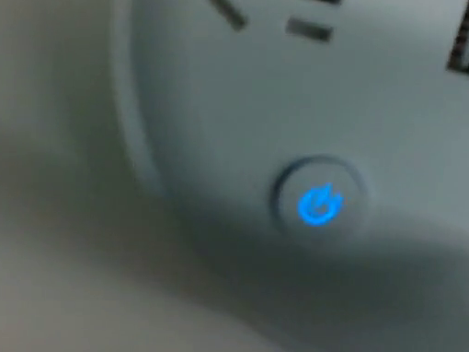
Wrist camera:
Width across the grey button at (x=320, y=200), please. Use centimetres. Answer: 1.8 centimetres
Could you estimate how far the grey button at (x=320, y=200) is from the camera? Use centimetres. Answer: 16.0 centimetres
